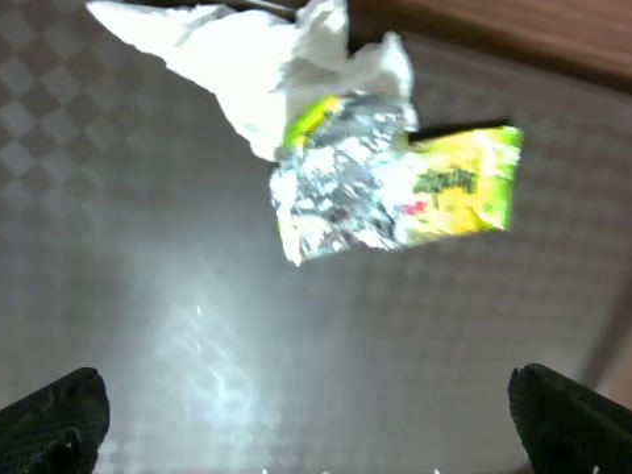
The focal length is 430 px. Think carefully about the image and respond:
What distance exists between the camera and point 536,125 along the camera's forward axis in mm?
230

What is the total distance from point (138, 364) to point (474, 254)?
201mm

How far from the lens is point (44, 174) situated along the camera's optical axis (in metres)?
0.188

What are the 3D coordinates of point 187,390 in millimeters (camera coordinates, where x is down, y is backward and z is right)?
(90, -247, -75)

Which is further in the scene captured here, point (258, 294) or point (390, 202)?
point (258, 294)

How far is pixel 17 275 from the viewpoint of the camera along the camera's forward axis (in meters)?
0.202

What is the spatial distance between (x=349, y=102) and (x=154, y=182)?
98mm

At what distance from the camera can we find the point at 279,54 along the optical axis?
16.7 cm

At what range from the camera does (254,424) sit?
10.49 inches

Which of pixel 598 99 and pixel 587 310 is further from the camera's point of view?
pixel 587 310

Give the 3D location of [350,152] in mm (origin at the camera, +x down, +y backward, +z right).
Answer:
(-38, -190, 15)

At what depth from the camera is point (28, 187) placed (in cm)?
18.9

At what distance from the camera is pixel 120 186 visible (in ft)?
0.647

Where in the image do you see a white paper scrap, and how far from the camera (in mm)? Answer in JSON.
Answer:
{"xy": [237, 53], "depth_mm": 166}

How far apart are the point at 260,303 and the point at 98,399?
0.142 m

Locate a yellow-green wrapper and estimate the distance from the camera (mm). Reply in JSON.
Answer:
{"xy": [460, 178], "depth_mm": 221}

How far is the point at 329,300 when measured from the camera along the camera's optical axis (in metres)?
0.244

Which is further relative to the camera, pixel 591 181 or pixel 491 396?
pixel 491 396

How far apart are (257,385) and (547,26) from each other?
0.816 feet
